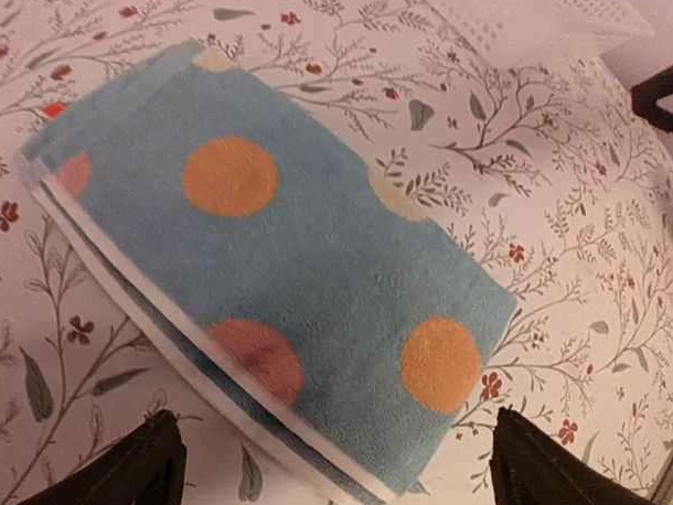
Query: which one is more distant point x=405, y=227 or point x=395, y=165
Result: point x=395, y=165
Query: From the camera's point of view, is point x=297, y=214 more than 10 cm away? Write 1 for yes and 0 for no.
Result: 1
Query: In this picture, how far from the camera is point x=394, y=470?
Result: ~14.3 cm
